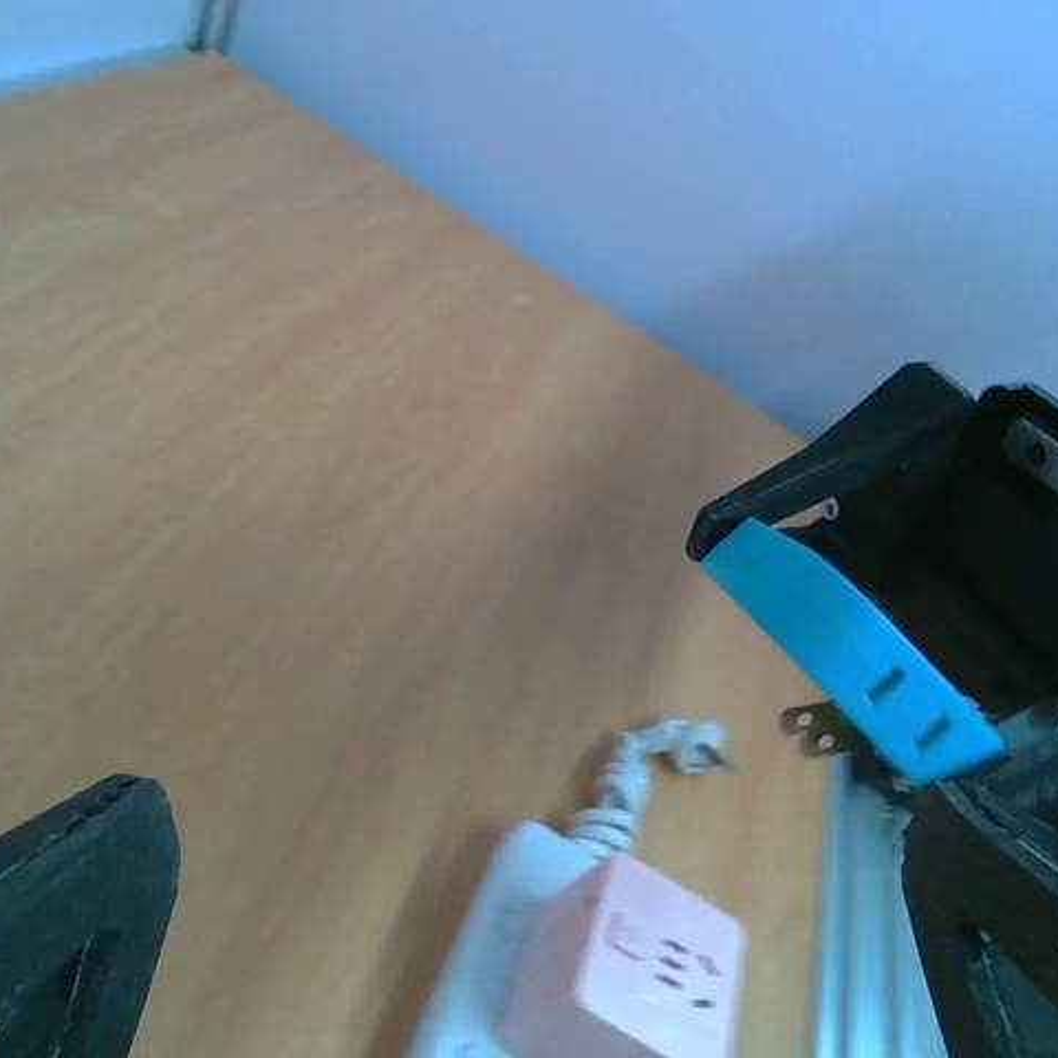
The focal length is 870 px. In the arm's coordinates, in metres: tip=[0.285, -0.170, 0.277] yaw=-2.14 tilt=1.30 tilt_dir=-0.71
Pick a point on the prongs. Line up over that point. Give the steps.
Prongs: pixel (816, 724)
Where the gripper would land: below the image
Gap right in the image ≈ 0.080 m
Gap up in the image ≈ 0.057 m
Image right, in the arm's axes = (cos(yaw), sin(yaw)) = (cos(-2.14), sin(-2.14)) = (-0.539, -0.842)
Image up, in the arm's axes = (-sin(yaw), cos(yaw)) = (0.842, -0.539)
Move = gap right × image right + gap up × image up = 0.080 × (-0.539, -0.842) + 0.057 × (0.842, -0.539) = (0.005, -0.098) m
Goal = tip + move = (0.285, -0.170) + (0.005, -0.098) = (0.290, -0.268) m
Length of the move = √(0.005² + (-0.098)²) = 0.098 m
Lined up before the move (within 0.02 m)? 0.098 ≥ 0.02, so no
